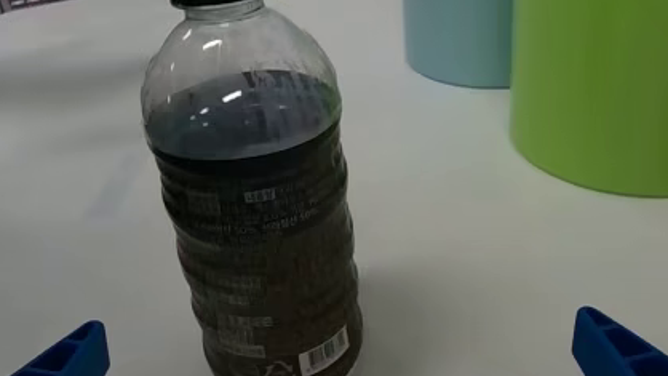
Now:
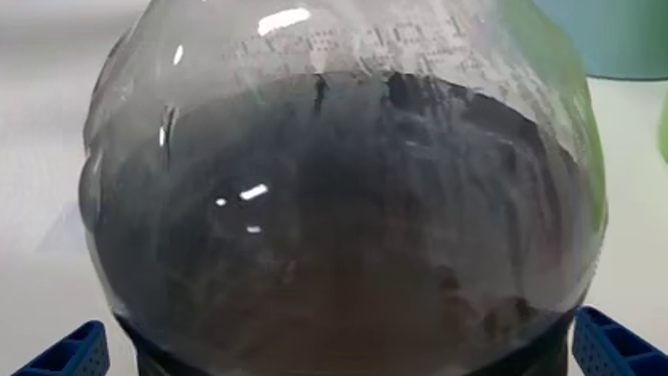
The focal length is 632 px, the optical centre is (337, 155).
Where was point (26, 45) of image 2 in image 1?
[48, 90]
